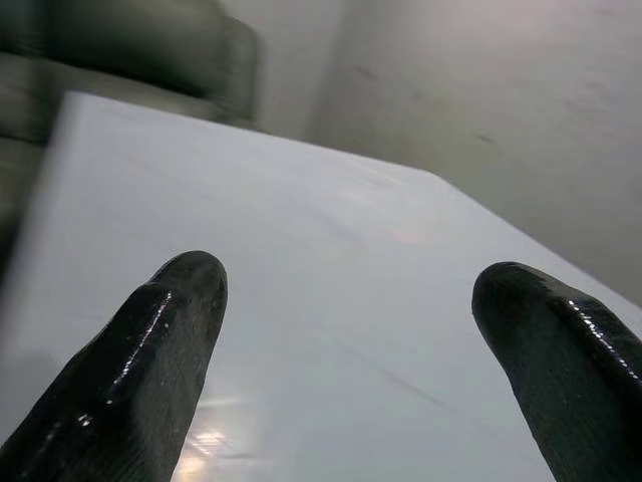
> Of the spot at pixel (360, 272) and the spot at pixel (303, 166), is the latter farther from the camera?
yep
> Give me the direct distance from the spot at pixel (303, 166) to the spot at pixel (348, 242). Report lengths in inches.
12.6
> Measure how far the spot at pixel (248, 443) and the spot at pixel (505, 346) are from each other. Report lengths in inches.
6.1
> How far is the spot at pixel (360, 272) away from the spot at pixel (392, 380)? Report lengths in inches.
5.7
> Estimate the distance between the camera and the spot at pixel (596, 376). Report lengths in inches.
2.5
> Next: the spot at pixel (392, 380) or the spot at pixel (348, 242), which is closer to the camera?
spot at pixel (392, 380)
